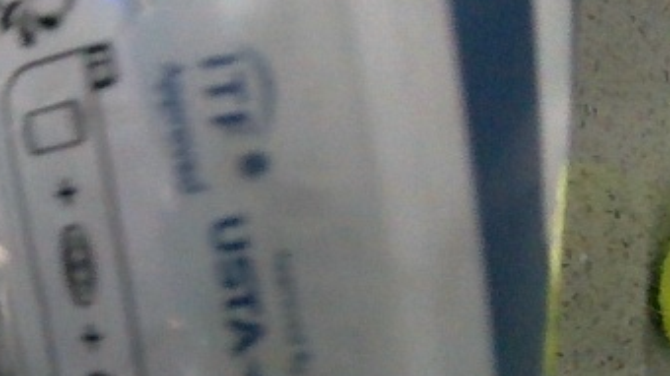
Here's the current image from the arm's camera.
Operator: Give the two-axis move, ignoring depth, that centers the gripper on the tennis can at (245,128).
Robot: Move the gripper 6 millimetres left and 45 millimetres up.
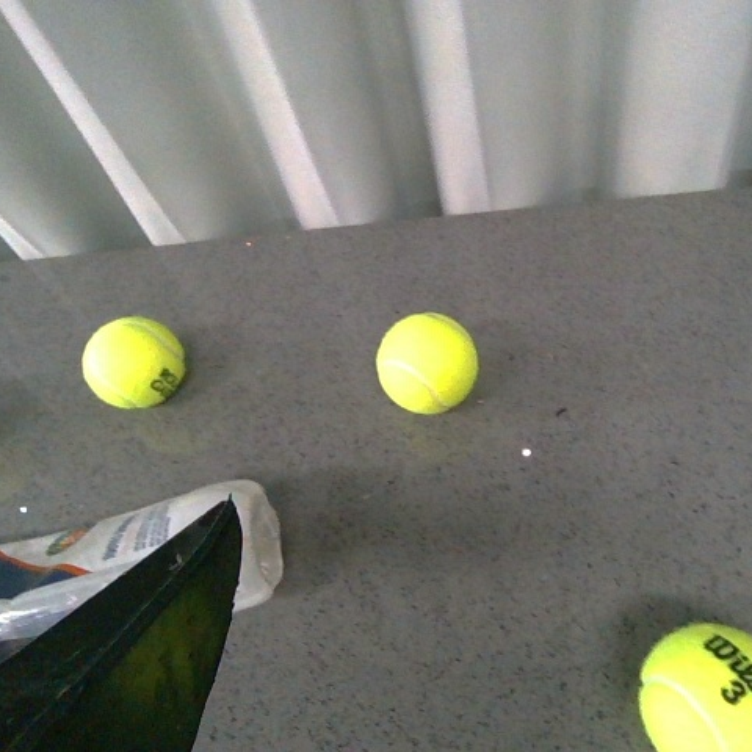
Operator: Give the two-axis move, ignoring depth, that centers the gripper on the Wilson ball at (719,693).
Robot: Move the gripper 109 millimetres right and 170 millimetres down.
